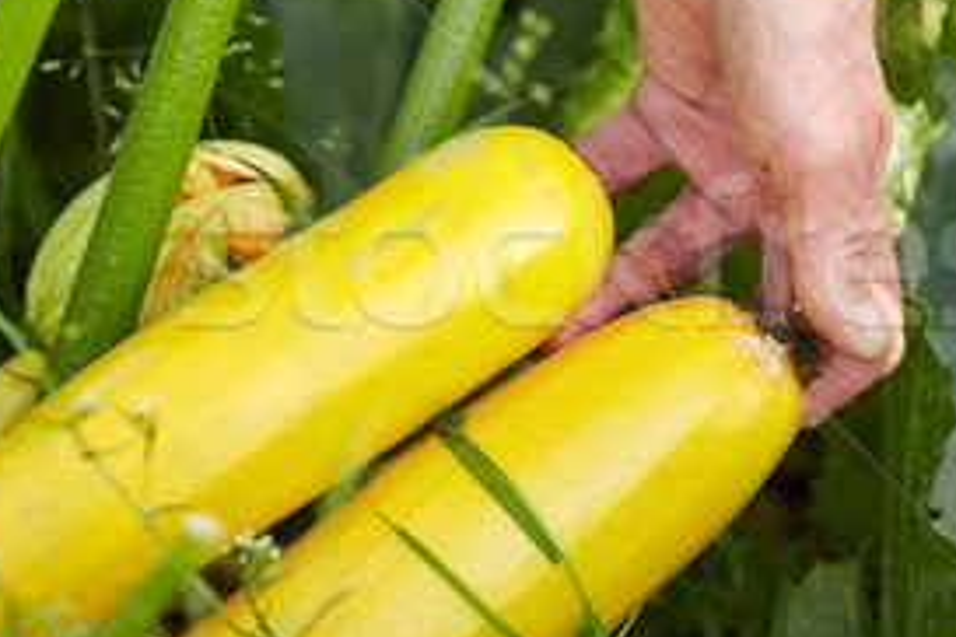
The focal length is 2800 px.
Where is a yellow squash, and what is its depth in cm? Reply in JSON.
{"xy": [236, 404], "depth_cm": 76.6}
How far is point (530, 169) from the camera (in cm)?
80.4
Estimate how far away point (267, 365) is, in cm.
77.2
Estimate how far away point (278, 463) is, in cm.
77.4
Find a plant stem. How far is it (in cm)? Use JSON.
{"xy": [12, 36], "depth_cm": 75.7}
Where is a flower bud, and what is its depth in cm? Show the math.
Location: (190, 236)
Endpoints: (29, 295), (302, 176)
Span in pixels = sqrt((302 - 29)^2 + (295 - 176)^2) = 298 px
Real span: about 8.9 cm
Depth = focal length * real span / span in pixels = 2800 * 8.9 / 298 = 83.6 cm
